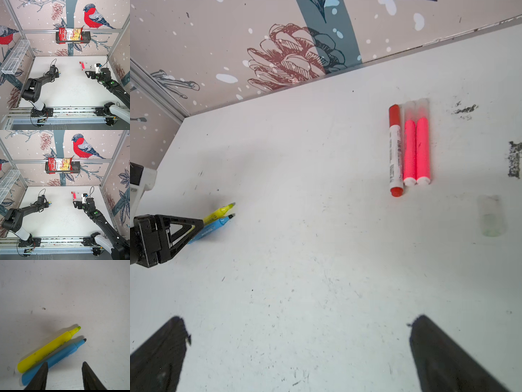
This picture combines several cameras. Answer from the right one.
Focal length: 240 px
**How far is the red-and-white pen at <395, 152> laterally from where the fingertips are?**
13.5 cm right

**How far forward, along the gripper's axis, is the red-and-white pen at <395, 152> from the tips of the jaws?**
25.7 cm

